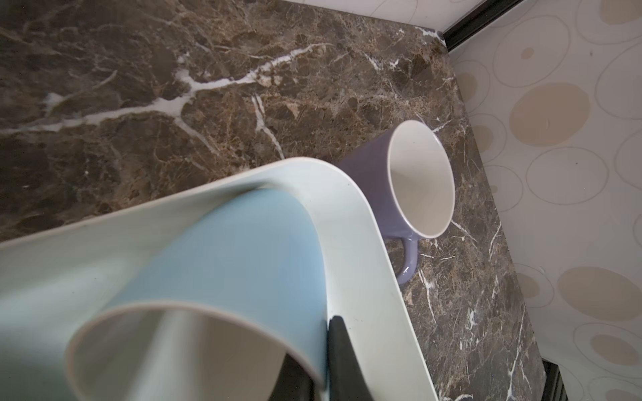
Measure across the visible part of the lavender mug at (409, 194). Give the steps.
Real size: about 8.3 cm
Edges: (379, 136), (432, 238)
Size in the image = sqrt((432 - 379)^2 + (238 - 136)^2) = 115 px
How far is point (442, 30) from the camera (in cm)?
45.1
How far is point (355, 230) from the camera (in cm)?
16.1
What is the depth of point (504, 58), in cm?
43.5
